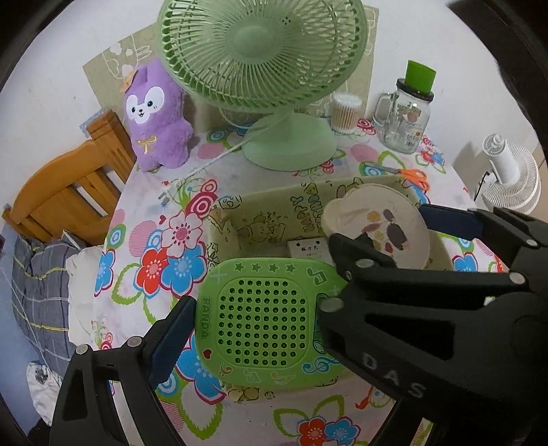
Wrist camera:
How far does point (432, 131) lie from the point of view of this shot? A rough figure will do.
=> 43 centimetres
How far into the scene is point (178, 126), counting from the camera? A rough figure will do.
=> 30 centimetres
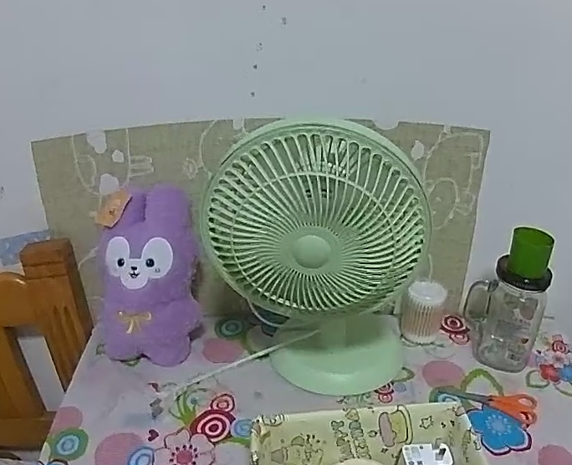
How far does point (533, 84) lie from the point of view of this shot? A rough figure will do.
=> 61 centimetres
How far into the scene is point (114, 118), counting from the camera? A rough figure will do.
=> 62 centimetres
